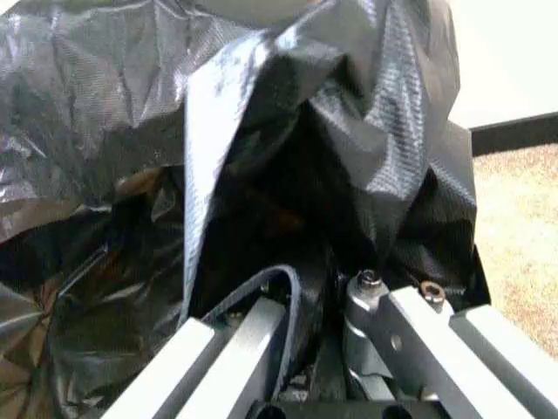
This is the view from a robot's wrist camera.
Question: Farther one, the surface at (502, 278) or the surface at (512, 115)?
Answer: the surface at (512, 115)

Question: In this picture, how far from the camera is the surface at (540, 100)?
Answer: 53cm

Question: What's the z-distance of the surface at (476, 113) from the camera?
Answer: 55cm

